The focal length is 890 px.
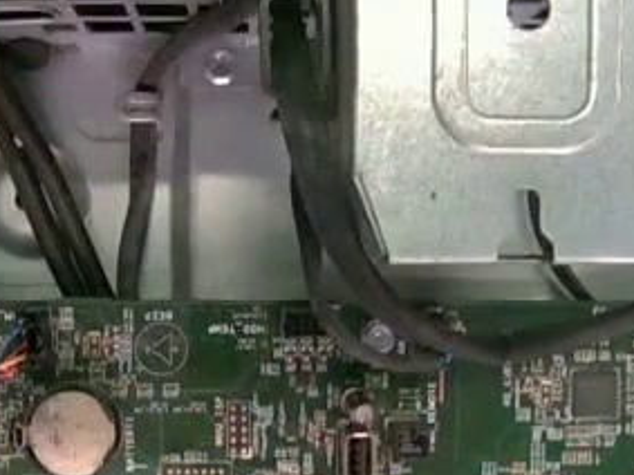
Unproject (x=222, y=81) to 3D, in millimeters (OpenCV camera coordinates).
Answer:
(-23, -37, 218)

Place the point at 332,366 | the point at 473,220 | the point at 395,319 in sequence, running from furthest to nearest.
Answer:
the point at 332,366 → the point at 395,319 → the point at 473,220

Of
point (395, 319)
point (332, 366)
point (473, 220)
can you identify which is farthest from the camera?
point (332, 366)

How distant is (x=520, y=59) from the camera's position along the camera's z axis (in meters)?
0.129

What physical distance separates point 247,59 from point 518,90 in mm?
103

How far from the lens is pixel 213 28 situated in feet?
0.633

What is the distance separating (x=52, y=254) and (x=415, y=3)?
119mm

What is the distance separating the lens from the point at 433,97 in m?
0.128

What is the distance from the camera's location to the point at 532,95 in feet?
0.423

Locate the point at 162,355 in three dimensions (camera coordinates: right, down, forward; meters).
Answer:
(-0.036, 0.027, 0.205)

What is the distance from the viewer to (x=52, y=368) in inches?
7.95

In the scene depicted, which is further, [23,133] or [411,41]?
[23,133]

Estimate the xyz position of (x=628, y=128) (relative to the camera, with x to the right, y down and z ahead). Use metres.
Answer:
(0.044, -0.015, 0.130)

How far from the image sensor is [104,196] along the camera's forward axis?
0.220m

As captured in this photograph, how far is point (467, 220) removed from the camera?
12.8 cm

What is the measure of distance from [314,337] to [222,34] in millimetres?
75

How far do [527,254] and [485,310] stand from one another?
0.085m

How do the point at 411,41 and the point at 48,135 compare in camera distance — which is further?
the point at 48,135

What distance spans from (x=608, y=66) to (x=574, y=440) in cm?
11.2

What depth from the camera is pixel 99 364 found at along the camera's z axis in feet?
0.667

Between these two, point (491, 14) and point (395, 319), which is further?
point (395, 319)

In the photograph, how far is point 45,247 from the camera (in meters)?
0.211
